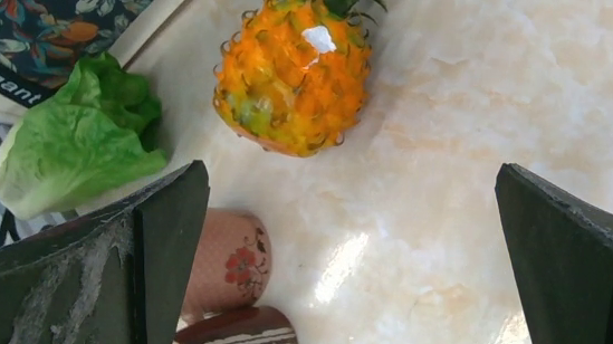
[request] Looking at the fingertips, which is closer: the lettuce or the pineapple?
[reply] pineapple
